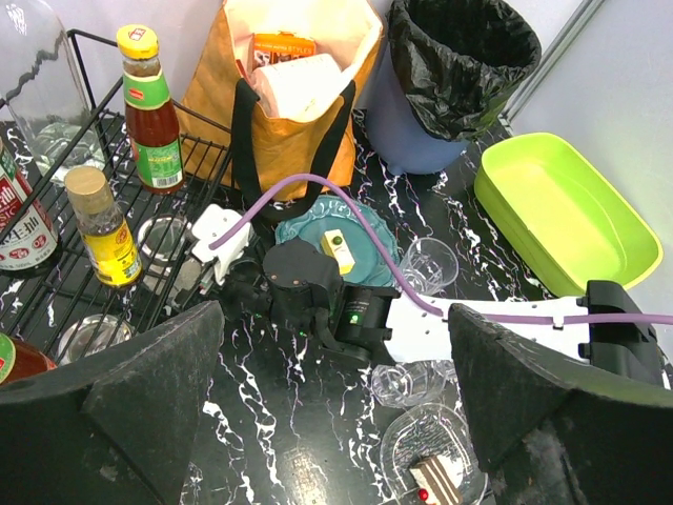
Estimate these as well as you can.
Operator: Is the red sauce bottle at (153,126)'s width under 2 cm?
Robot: no
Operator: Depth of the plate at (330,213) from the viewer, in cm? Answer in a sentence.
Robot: The distance between the lens and the plate at (330,213) is 71.2 cm.
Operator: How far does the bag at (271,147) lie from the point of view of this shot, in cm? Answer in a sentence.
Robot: The z-distance from the camera to the bag at (271,147) is 51.4 cm.
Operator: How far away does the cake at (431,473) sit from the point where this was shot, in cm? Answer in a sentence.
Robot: The distance from the camera to the cake at (431,473) is 52.4 cm.
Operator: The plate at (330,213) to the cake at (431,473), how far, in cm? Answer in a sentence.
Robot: distance from the plate at (330,213) to the cake at (431,473) is roughly 42.4 cm
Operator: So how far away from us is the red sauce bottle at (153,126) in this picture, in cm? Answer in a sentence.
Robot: Seen from the camera, the red sauce bottle at (153,126) lies at a depth of 41.1 cm.
